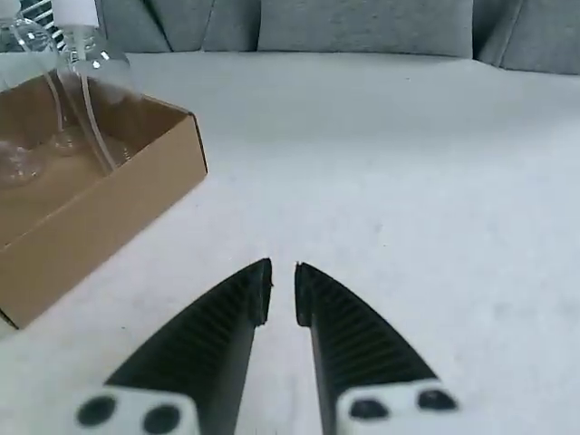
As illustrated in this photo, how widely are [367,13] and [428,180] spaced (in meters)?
0.185

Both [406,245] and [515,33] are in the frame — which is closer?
[406,245]

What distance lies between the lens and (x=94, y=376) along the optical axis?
204 mm

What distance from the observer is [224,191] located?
0.301 m

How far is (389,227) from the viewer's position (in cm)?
27.1

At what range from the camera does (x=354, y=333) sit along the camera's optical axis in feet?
0.335

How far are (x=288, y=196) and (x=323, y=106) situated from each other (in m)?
0.123

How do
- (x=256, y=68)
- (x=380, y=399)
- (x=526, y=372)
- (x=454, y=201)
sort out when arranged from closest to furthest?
(x=380, y=399)
(x=526, y=372)
(x=454, y=201)
(x=256, y=68)

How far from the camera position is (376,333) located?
102 millimetres

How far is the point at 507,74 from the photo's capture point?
407mm

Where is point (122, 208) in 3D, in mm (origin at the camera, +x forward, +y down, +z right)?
(251, -6, -108)

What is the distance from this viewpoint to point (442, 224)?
0.889 feet

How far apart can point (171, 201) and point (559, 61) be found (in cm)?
37.6

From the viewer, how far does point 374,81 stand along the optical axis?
40.3 centimetres

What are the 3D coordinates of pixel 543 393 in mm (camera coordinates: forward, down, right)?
(192, 83, 115)

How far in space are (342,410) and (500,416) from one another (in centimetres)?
14.9

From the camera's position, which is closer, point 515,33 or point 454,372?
point 454,372
